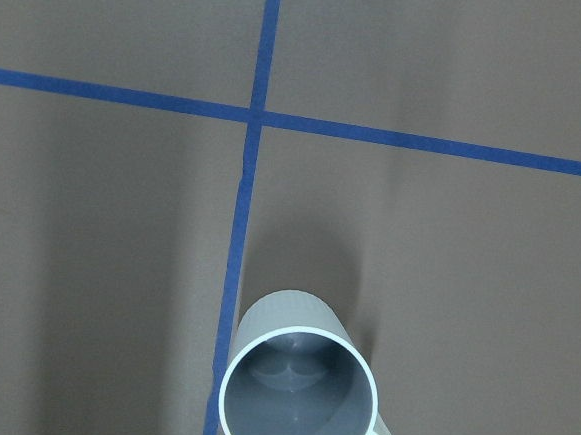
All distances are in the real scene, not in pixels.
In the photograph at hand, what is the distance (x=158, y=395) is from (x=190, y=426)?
3.3 cm

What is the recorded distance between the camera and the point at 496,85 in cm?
32.7

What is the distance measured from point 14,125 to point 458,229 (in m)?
0.315

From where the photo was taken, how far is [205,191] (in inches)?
12.63

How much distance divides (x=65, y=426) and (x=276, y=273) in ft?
0.610

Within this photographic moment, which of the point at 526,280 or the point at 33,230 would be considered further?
the point at 526,280

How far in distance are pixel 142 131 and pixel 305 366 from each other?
0.198 m

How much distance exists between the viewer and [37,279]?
31.9cm

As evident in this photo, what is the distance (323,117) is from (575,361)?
26.4 cm

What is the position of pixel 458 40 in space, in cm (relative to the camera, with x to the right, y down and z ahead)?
(11.7, -12.3, 32.3)

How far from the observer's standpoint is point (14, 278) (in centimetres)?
31.7

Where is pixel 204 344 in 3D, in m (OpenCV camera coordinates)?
(-0.061, 0.091, 0.329)

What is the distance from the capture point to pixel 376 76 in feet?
1.054

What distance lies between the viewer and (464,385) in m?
0.343

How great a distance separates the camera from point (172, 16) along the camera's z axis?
1.018 ft

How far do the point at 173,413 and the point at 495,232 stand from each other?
267 mm

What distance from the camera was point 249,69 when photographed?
316mm

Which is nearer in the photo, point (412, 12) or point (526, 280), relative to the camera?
point (412, 12)

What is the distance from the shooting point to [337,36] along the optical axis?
0.318 meters

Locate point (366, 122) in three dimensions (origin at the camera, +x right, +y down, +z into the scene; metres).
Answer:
(0.053, -0.066, 0.324)
